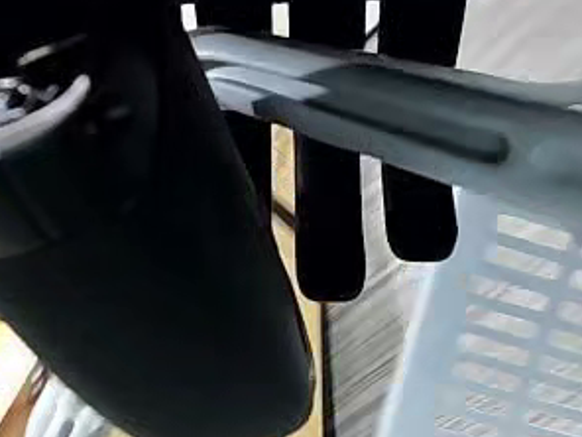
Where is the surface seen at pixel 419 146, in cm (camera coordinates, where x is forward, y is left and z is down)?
(8.9, -1.9, -1.1)

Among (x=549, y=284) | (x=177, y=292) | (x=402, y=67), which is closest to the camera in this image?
(x=177, y=292)

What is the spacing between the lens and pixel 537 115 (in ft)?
0.27

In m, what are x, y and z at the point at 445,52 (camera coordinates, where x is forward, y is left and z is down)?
(0.109, -0.028, -0.031)

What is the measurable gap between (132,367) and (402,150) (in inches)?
1.95

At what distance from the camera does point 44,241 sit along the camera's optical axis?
0.188 feet

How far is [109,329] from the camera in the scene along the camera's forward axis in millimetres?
67

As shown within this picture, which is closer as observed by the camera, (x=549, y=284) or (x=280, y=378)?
(x=280, y=378)

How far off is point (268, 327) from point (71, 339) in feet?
0.08

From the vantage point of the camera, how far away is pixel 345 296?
0.451 ft

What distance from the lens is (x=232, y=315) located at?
2.83 inches

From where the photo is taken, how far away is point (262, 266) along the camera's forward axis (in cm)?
7.3

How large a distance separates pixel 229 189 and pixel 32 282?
2.3 cm

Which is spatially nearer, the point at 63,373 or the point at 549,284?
the point at 63,373

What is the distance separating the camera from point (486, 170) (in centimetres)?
8.6

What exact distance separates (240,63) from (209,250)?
0.04 metres

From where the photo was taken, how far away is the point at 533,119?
0.08 metres

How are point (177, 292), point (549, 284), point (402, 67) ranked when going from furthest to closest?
point (549, 284) > point (402, 67) > point (177, 292)

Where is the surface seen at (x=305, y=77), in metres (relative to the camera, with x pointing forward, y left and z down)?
(0.090, -0.002, -0.022)

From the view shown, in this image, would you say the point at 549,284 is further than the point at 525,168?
Yes

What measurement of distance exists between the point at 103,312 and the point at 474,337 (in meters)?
0.23

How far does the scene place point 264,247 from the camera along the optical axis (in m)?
0.07

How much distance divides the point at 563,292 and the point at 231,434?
216 mm
